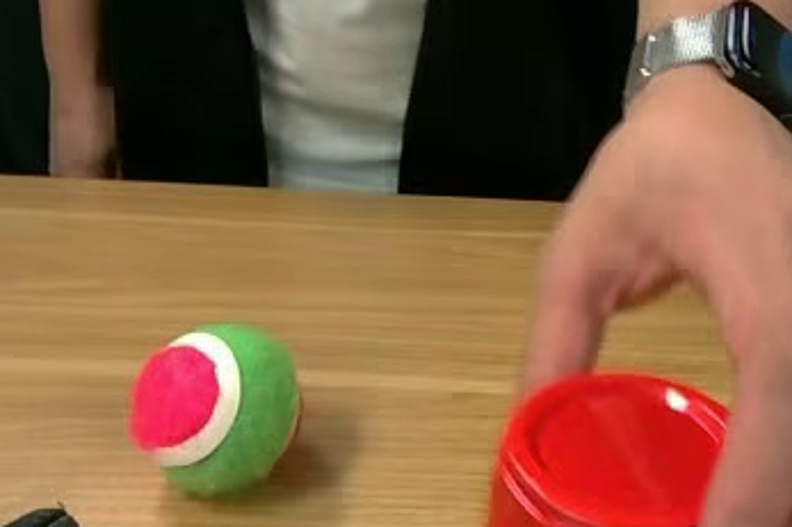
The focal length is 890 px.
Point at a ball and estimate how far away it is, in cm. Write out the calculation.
Pixel: (217, 402)
Opposite edges: (131, 426), (297, 394)
Apparent size = sqrt((297 - 131)^2 + (426 - 394)^2) = 169 px
True size: about 6.2 cm
Depth = focal length * true size / apparent size = 890 * 6.2 / 169 = 32.7 cm
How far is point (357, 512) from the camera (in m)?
0.352
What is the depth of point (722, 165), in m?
0.238
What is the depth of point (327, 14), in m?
0.633
